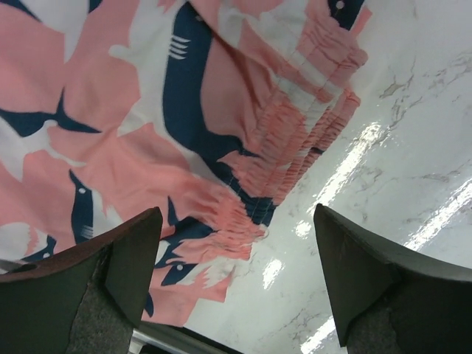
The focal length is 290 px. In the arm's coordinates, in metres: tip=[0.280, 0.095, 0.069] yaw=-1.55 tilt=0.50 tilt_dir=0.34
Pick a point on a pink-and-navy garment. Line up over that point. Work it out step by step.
Pink-and-navy garment: at (192, 108)
Going straight down, the gripper lands at: (243, 197)
Offset right in the image ≈ -0.027 m
Offset up in the image ≈ 0.050 m
Image right, in the arm's axes = (cos(yaw), sin(yaw)) = (cos(-1.55), sin(-1.55)) = (0.021, -1.000)
Image up, in the arm's axes = (-sin(yaw), cos(yaw)) = (1.000, 0.021)
Move = offset right × image right + offset up × image up = -0.027 × (0.021, -1.000) + 0.050 × (1.000, 0.021) = (0.049, 0.028) m
Goal = tip + move = (0.280, 0.095) + (0.049, 0.028) = (0.329, 0.123) m
Distance to move = √(0.049² + 0.028²) = 0.056 m
Lined up before the move (within 0.02 m)? 0.056 ≥ 0.02, so no
